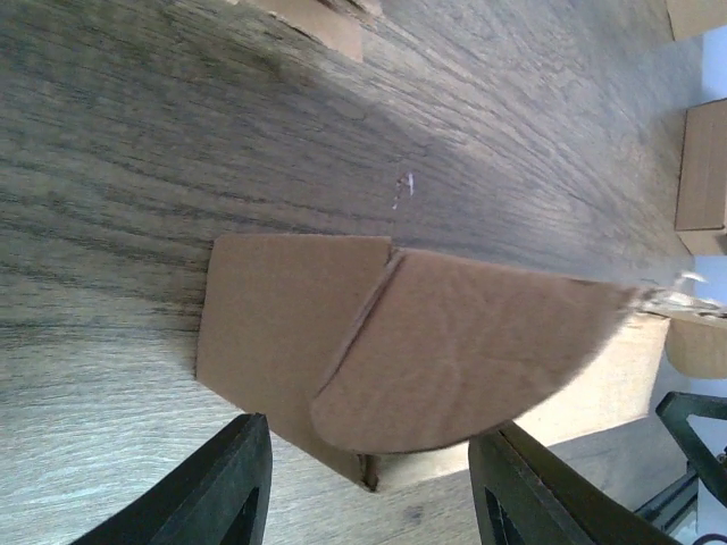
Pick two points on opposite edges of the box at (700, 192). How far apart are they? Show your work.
Actual size ≈ 19.9 cm
Opposite edges: (700, 106), (700, 254)
Size in pixels = 254 − 106 = 148 px
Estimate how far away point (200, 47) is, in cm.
15.6
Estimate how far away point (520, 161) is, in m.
0.31
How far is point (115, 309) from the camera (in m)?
0.14
